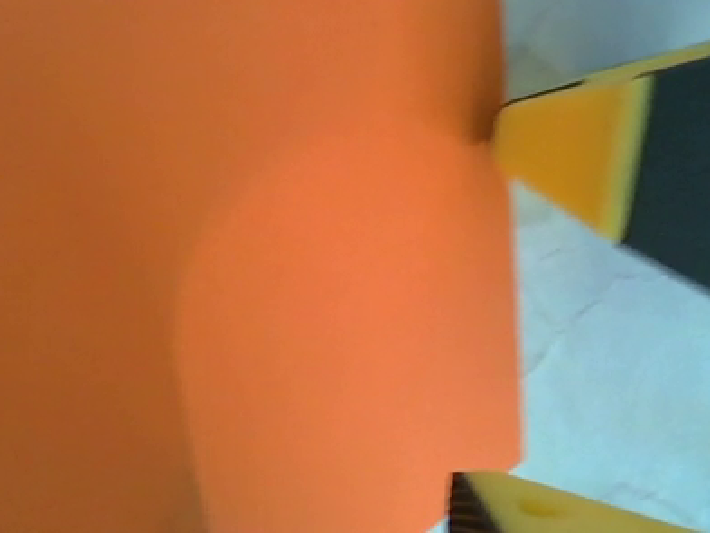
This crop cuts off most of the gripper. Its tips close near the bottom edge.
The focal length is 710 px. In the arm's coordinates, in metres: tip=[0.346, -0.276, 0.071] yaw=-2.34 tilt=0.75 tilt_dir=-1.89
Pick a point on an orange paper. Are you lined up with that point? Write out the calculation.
Orange paper: at (127, 192)
Going straight down, the gripper lands at: (153, 406)
Offset right in the image ≈ -0.004 m
Offset up in the image ≈ 0.039 m
Image right, in the arm's axes = (cos(yaw), sin(yaw)) = (cos(-2.34), sin(-2.34)) = (-0.696, -0.718)
Image up, in the arm's axes = (-sin(yaw), cos(yaw)) = (0.718, -0.696)
Move = offset right × image right + offset up × image up = -0.004 × (-0.696, -0.718) + 0.039 × (0.718, -0.696) = (0.031, -0.024) m
New position = tip + move = (0.346, -0.276) + (0.031, -0.024) = (0.377, -0.300) m
Distance to move = √(0.031² + (-0.024)²) = 0.039 m
Lined up (within 0.02 m)? 0.039 ≥ 0.02, so no
